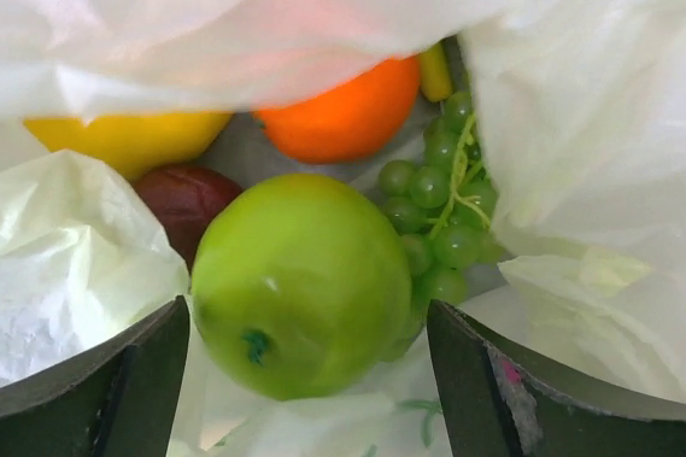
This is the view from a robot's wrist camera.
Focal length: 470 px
<question>Tell me the name of whichever is farther from the gripper's fingertips, the dark plum at pixel (179, 204) or the yellow fruit at pixel (130, 138).</question>
<answer>yellow fruit</answer>
<question>Judging by the image, which way, down or up, should the green apple at pixel (299, 283) go to reach the dark plum at pixel (179, 204)?</question>
<answer>up</answer>
<question>What horizontal direction, left or right, takes the dark plum at pixel (179, 204) to the green apple at pixel (299, 283) in this picture?</question>
<answer>right</answer>
